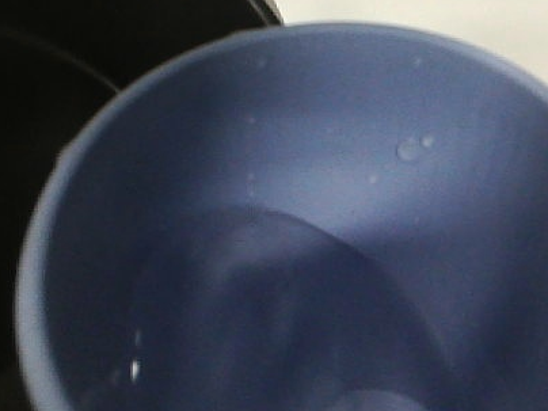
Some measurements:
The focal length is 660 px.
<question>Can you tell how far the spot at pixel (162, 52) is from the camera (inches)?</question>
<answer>10.1 inches</answer>
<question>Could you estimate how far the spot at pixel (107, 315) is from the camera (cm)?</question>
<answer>10.2 centimetres</answer>
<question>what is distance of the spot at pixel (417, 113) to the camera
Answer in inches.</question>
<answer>5.2 inches</answer>
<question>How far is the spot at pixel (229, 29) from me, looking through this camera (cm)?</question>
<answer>23.8 centimetres</answer>
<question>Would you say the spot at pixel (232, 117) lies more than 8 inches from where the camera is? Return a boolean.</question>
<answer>False</answer>
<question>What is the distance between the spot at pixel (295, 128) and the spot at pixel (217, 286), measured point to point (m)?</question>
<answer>0.035 metres</answer>
